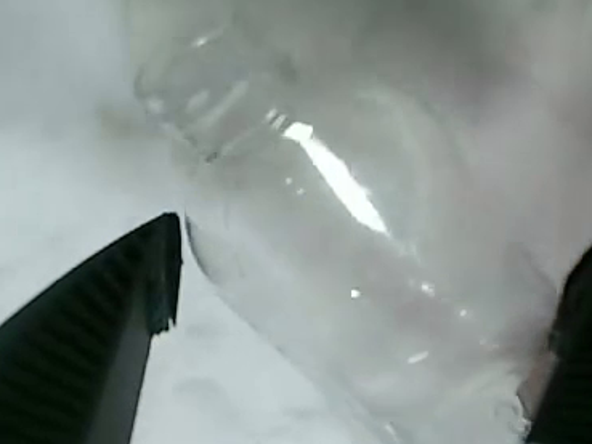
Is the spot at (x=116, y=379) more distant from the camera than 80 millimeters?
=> Yes.
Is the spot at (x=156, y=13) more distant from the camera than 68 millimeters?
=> Yes.
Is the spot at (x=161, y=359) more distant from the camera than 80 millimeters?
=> Yes.
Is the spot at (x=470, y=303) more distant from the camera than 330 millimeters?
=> No.
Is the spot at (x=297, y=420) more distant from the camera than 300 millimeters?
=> No.
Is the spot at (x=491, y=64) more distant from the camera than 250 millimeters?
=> No.
